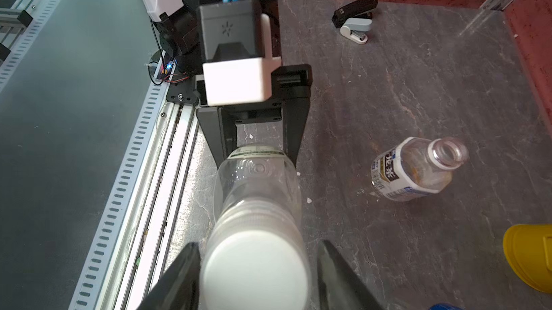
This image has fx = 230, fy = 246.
(1) In a top-to-bottom list of what's in the photo, would the stapler be placed after the white-labelled bottle located at (411, 173)?
Solution: no
(2) With fake shallow focus locked on the nearest part of the scene, which of the wide white cap located at (255, 278) or the white-labelled bottle located at (411, 173) would look softer?
Solution: the white-labelled bottle
(3) Suppose the wide white cap located at (255, 278) is pushed on its right side, camera view. Does it slide toward the stapler?
Solution: no
(4) Someone told to hand over the right one of the wide white cap located at (255, 278) and the white-labelled bottle located at (411, 173), as seen in this photo, gives the wide white cap located at (255, 278). Was that wrong?
Solution: yes
(5) With one ping from a sonar on the camera, would it pick up the echo off the white-labelled bottle located at (411, 173) before the one off the wide white cap located at (255, 278)?
Solution: no
